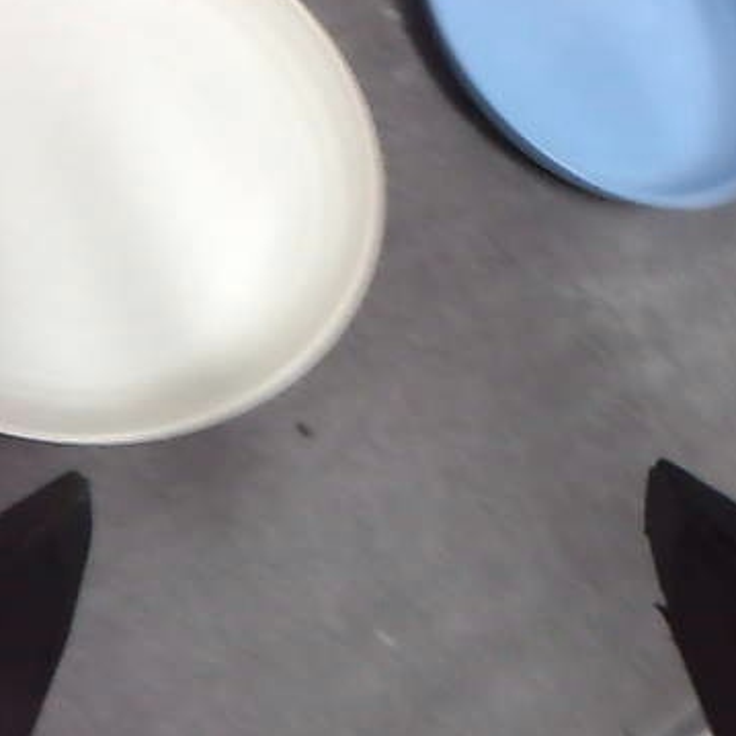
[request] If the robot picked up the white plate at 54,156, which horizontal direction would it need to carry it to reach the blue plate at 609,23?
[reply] right
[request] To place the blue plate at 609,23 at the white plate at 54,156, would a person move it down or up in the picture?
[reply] down
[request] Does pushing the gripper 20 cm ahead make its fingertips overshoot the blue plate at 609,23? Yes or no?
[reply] no
